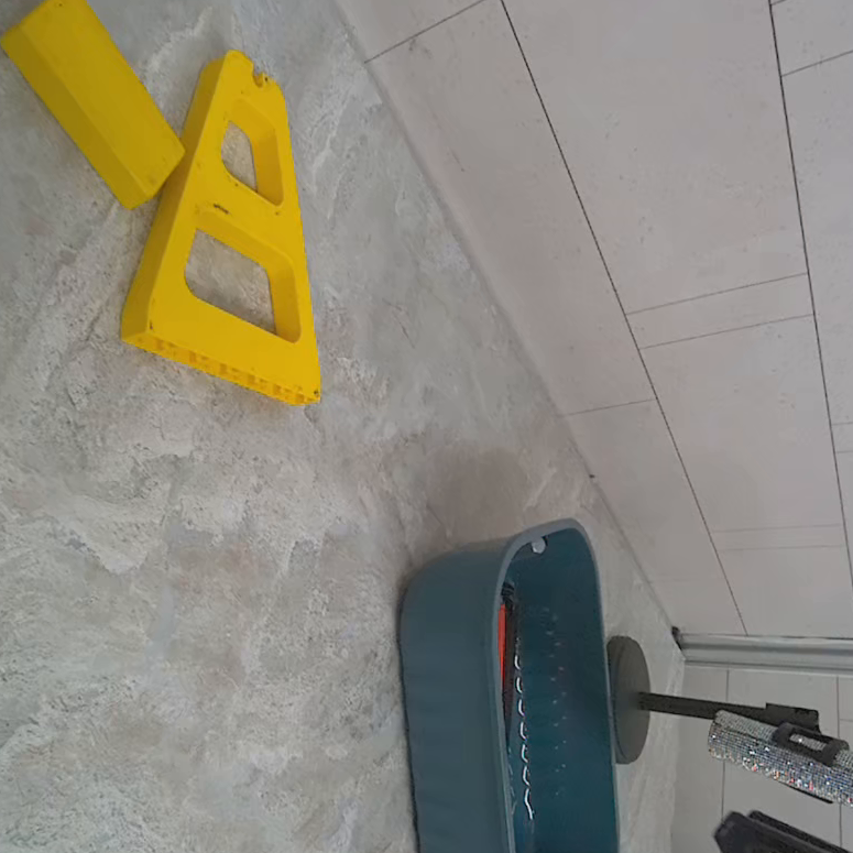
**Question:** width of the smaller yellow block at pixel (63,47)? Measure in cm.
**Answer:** 3.1cm

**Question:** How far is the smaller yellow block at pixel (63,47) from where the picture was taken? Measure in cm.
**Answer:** 23.5cm

